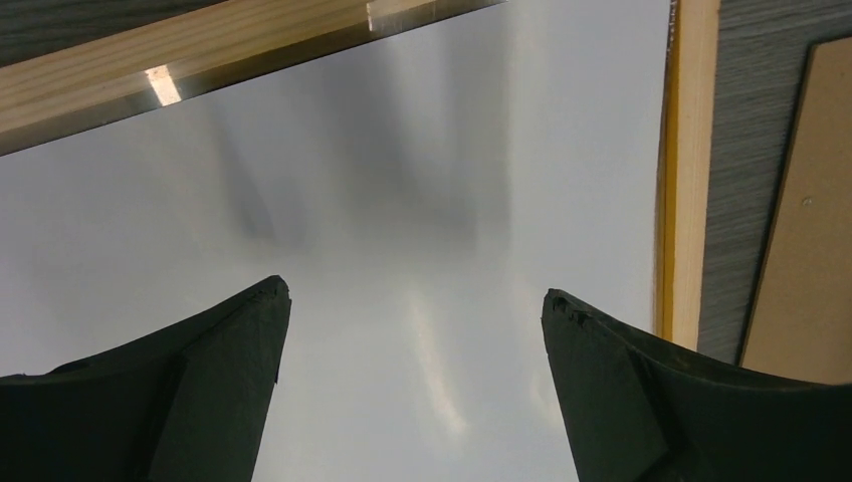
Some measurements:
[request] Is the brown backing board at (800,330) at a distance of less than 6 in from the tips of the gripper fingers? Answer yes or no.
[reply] no
